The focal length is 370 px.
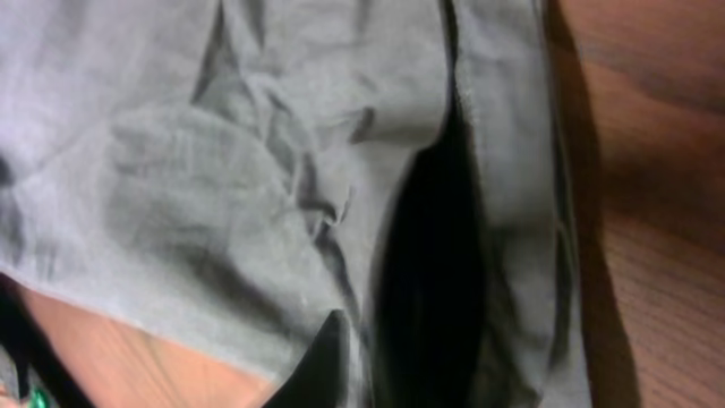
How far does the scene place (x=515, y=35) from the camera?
0.099 metres

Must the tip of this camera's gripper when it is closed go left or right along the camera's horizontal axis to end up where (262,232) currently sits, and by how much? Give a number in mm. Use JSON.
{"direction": "left", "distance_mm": 43}

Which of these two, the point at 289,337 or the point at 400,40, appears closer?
the point at 400,40

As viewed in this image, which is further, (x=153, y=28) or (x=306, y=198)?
(x=153, y=28)

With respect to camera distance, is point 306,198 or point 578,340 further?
point 306,198

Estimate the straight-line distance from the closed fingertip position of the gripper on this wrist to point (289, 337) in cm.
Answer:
8.7

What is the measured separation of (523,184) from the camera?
105mm

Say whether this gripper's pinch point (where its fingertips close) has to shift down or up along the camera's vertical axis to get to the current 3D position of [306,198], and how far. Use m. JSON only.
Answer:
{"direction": "up", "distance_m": 0.036}

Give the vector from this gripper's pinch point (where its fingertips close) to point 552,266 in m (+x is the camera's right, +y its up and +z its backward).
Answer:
(0.057, 0.016, -0.012)

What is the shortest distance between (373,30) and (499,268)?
0.085m

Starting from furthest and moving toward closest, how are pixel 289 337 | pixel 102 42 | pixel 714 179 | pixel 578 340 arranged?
pixel 102 42 → pixel 289 337 → pixel 578 340 → pixel 714 179

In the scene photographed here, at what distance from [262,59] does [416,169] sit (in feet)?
0.253

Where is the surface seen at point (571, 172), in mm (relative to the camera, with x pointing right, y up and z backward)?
(59, 8, -102)

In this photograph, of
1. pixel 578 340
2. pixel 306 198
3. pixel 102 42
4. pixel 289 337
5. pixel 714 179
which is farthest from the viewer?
pixel 102 42

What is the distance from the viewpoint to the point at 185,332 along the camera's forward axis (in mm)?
210

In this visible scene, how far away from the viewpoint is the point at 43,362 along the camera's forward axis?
37.2cm

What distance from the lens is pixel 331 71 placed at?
0.129m

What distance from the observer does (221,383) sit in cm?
21.8

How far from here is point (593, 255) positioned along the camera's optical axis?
0.339 feet

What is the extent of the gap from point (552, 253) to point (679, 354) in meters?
0.040

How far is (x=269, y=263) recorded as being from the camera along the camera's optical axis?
16.5 centimetres

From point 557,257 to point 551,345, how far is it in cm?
2.7

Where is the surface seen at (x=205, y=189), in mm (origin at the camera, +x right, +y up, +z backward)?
(-74, 6, -177)

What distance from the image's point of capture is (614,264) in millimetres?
101

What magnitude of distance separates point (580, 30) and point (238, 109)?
12.5 cm

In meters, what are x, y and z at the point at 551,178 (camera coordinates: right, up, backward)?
(0.054, 0.007, -0.103)
